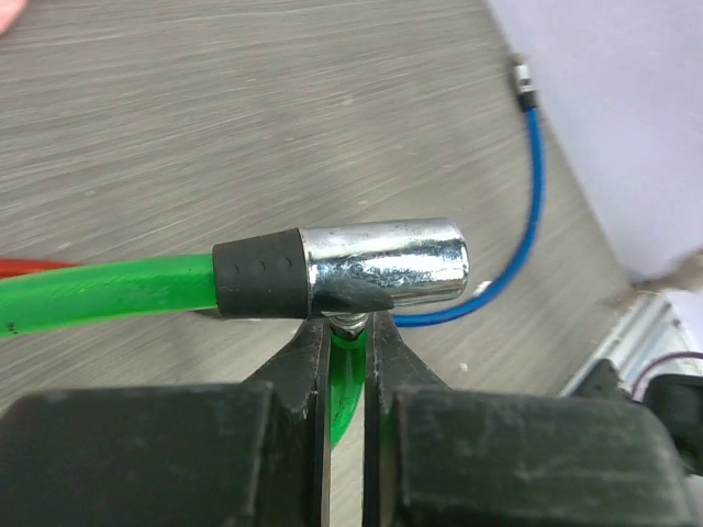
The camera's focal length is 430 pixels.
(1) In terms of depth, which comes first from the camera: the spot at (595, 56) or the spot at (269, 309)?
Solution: the spot at (269, 309)
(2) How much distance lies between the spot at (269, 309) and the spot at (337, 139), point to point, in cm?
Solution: approx. 36 centimeters
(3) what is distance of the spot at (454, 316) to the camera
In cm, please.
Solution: approx. 44 centimeters
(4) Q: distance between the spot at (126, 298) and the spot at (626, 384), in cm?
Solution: approx. 63 centimeters
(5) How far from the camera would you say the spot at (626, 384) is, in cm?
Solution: approx. 55 centimeters
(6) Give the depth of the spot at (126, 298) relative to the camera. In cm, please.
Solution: approx. 9 centimeters
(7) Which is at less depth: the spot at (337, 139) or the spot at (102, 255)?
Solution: the spot at (102, 255)
